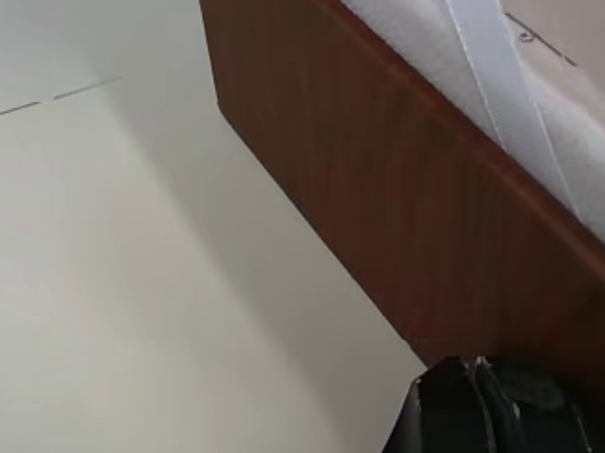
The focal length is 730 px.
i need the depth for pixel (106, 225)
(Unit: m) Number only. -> 0.16
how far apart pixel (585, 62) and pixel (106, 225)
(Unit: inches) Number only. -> 4
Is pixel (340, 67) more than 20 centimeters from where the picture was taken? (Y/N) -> N
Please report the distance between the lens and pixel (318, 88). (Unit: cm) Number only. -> 11
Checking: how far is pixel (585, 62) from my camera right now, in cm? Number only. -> 16
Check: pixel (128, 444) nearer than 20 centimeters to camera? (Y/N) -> Y
